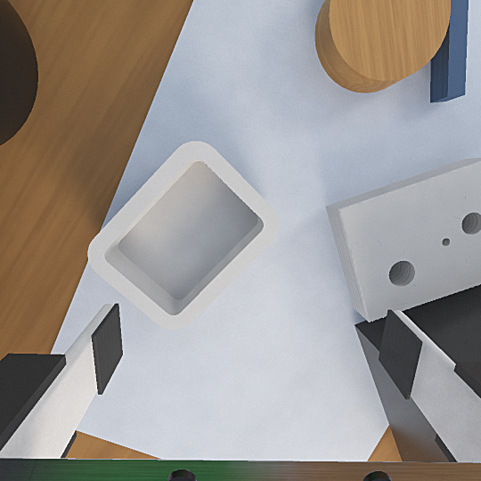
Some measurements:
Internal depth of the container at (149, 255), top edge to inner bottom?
2.1 cm.
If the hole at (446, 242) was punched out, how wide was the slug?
0.4 cm.
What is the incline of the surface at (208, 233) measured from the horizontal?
0 deg.
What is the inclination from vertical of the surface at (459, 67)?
90 deg.
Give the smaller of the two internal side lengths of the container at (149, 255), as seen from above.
4.6 cm.
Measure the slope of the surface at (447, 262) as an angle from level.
0 deg.
